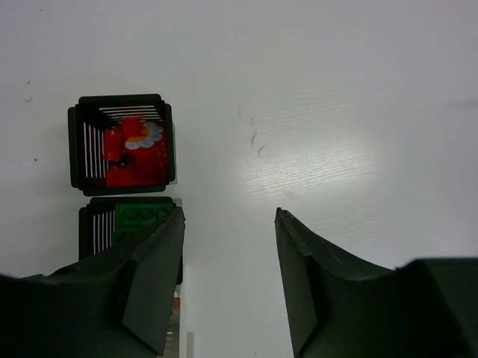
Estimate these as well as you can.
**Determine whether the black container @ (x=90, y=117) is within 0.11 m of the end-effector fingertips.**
No.

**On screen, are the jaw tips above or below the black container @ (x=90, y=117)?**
Below.

